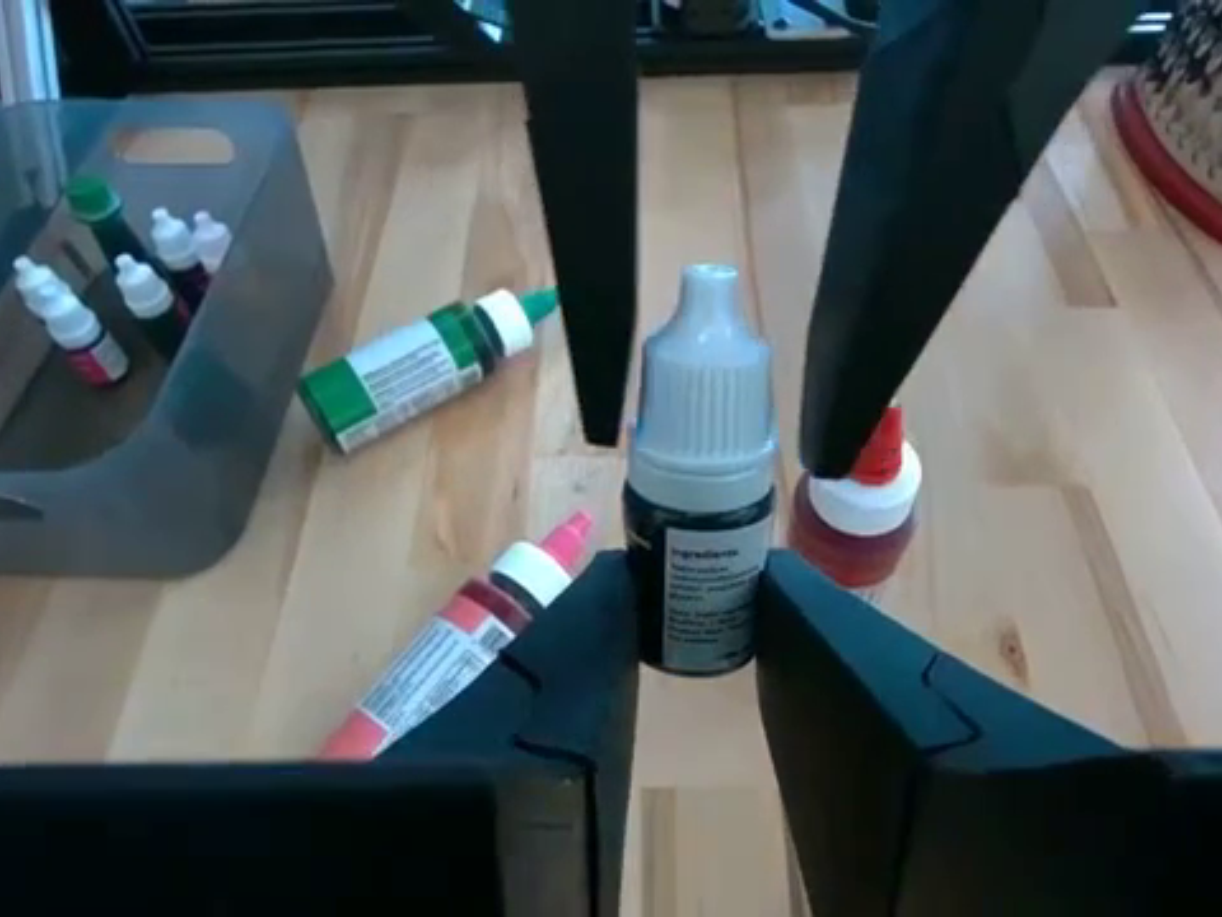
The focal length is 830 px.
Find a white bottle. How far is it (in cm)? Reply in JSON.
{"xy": [95, 355], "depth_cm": 35.2}
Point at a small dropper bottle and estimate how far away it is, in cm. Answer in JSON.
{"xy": [706, 434], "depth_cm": 9.0}
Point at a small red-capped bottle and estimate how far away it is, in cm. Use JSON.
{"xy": [854, 510], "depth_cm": 21.3}
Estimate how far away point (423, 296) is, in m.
0.395
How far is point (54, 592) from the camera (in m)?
0.308
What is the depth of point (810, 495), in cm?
22.5
